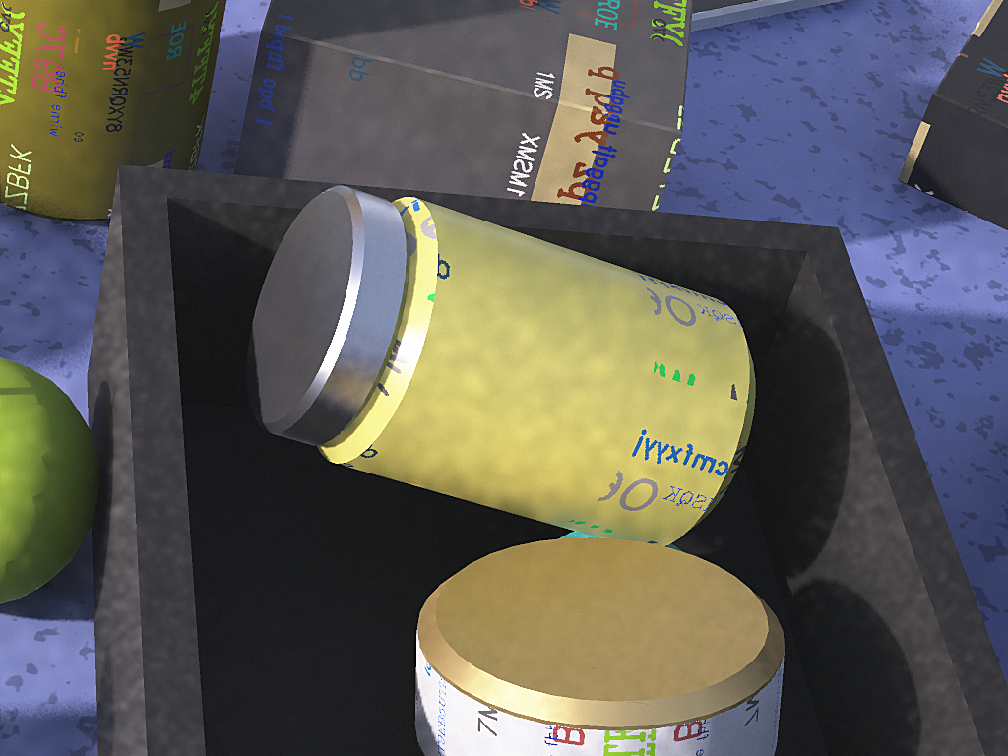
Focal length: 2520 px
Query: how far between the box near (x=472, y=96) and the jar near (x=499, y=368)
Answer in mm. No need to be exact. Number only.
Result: 171
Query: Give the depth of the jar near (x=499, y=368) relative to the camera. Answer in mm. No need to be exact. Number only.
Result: 595
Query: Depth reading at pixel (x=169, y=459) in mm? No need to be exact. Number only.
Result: 577
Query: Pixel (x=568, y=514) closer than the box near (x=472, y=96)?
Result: yes
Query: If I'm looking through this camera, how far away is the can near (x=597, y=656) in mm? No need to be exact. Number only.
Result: 564
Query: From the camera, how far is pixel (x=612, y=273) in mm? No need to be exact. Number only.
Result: 627
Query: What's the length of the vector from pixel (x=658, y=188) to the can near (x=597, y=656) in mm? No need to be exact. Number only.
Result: 231
